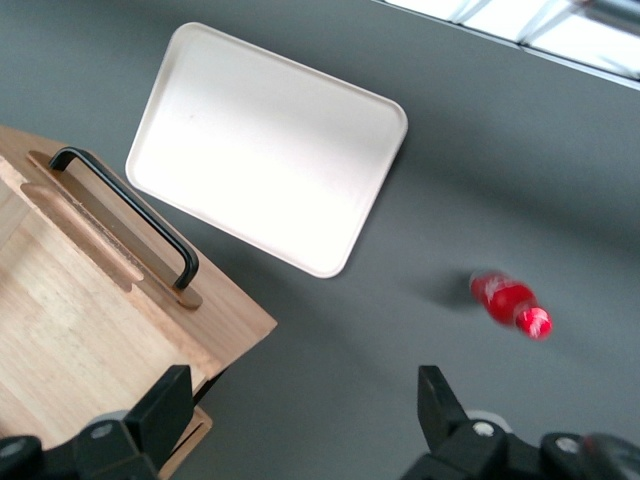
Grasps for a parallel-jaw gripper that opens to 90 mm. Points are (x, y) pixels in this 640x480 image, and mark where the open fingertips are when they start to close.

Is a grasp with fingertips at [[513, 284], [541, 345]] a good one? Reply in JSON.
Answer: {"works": true}

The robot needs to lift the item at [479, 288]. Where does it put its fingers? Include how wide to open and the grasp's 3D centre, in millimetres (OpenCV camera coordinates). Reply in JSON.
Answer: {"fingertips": [[518, 278], [519, 350]], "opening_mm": 74, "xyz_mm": [198, 75, 390]}

